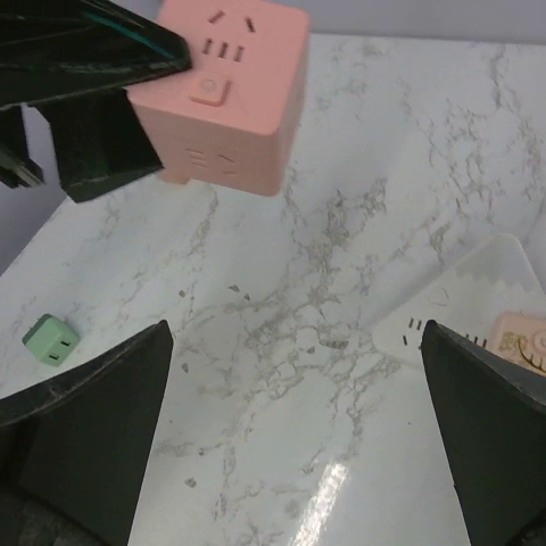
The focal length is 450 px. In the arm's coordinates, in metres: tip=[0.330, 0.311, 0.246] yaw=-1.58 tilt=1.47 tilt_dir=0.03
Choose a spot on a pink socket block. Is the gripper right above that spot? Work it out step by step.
Pink socket block: at (218, 120)
Spot straight below the gripper: (395, 466)
Error right in the picture ≈ -0.019 m
Error up in the picture ≈ 0.075 m
Picture right, in the arm's axes = (cos(yaw), sin(yaw)) = (cos(-1.58), sin(-1.58)) = (-0.009, -1.000)
Picture up, in the arm's axes = (-sin(yaw), cos(yaw)) = (1.000, -0.009)
Move = error right × picture right + error up × picture up = -0.019 × (-0.009, -1.000) + 0.075 × (1.000, -0.009) = (0.075, 0.018) m
Target = tip + move = (0.330, 0.311) + (0.075, 0.018) = (0.405, 0.329) m
Length of the move = √(0.075² + 0.018²) = 0.077 m
Lined up (within 0.02 m)? 0.077 ≥ 0.02, so no
